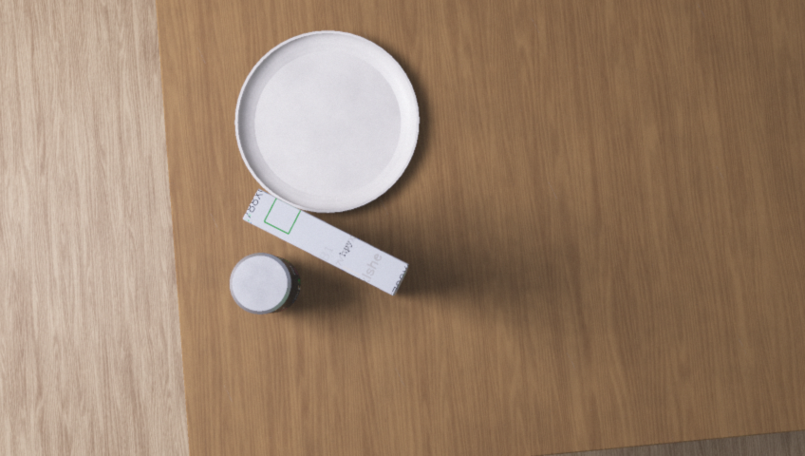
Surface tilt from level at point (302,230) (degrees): 0
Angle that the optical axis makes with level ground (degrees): 86
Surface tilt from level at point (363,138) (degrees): 0
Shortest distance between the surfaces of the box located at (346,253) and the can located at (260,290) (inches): 1
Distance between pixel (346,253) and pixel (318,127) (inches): 12
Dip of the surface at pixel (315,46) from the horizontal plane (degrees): 22
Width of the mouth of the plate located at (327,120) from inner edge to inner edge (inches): 9
